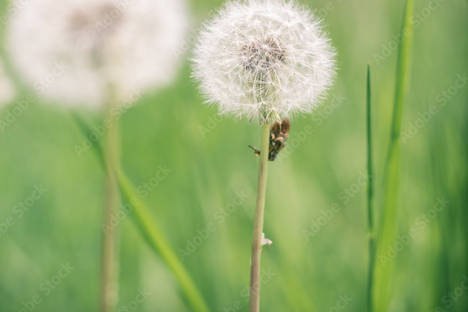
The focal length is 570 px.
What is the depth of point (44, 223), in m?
0.20
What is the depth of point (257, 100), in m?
0.10
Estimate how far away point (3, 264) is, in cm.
18.6
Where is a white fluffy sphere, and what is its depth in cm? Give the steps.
Location: (95, 26)
Edge pixels: (6, 39), (186, 15)
Apparent size = sqrt((186 - 6)^2 + (39 - 15)^2) = 182 px
Actual size ≈ 5.0 cm
Depth = focal length * actual size / apparent size = 570 * 5.0 / 182 = 15.7 cm
